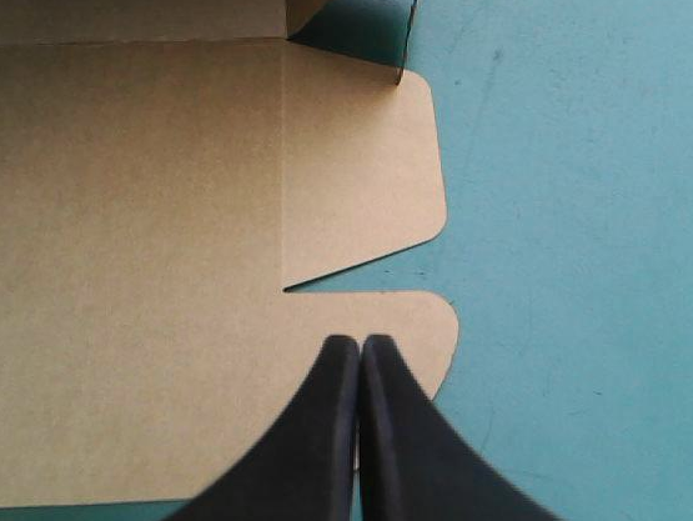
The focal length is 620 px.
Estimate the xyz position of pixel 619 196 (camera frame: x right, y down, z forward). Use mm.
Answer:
(166, -39, 373)

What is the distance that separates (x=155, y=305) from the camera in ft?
1.121

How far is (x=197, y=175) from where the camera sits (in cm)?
37.1

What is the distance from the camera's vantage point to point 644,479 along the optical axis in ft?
1.028

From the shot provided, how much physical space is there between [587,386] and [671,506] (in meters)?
0.065

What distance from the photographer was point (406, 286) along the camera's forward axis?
351 millimetres

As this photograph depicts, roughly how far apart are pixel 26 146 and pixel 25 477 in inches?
7.42

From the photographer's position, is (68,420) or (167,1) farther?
(167,1)

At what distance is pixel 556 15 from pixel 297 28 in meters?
0.183

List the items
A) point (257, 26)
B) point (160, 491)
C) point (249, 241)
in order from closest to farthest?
point (160, 491) < point (249, 241) < point (257, 26)

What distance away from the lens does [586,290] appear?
0.350 m

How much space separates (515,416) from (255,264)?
16.1cm

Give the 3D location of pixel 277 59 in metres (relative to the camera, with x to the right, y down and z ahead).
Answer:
(-0.046, -0.135, 0.407)

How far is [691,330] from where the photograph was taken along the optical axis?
0.341 meters

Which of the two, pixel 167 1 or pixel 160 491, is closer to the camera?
pixel 160 491

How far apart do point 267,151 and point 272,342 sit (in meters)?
0.120

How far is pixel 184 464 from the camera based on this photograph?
313 mm

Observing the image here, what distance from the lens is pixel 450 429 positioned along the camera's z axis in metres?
0.086

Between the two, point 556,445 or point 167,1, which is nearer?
point 556,445

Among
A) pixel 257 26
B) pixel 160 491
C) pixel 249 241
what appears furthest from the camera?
pixel 257 26

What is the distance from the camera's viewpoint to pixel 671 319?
344mm

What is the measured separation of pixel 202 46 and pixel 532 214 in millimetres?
240

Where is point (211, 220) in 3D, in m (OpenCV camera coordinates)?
(-0.079, -0.024, 0.361)
